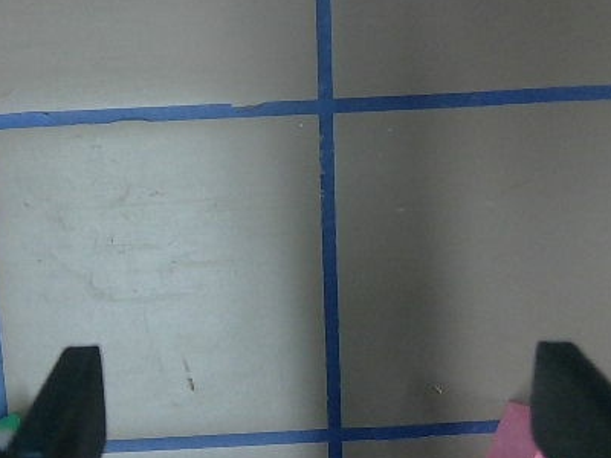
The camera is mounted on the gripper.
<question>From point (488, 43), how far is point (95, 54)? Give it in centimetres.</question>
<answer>26.2 centimeters</answer>
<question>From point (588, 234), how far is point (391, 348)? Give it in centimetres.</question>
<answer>15.9 centimeters</answer>
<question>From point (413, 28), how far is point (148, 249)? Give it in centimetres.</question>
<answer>23.4 centimeters</answer>
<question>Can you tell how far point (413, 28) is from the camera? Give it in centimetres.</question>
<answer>47.3 centimeters</answer>
